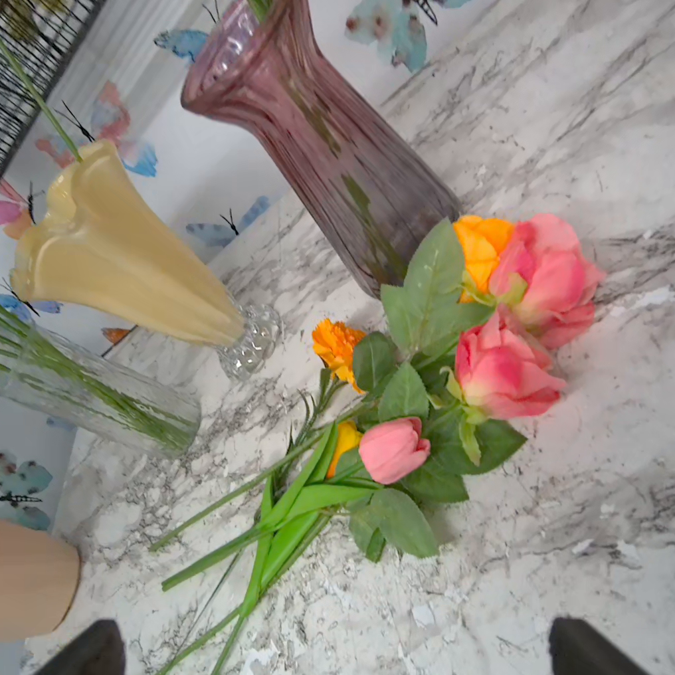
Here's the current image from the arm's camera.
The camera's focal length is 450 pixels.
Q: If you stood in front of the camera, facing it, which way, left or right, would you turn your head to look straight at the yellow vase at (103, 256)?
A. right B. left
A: A. right
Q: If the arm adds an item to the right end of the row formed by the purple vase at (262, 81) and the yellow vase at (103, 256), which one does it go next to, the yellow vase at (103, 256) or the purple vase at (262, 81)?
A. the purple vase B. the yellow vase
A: A. the purple vase
